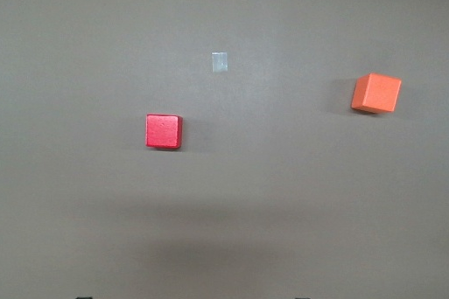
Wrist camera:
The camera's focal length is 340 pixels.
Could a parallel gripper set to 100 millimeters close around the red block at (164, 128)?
Yes.

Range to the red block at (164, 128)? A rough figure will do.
510 millimeters.

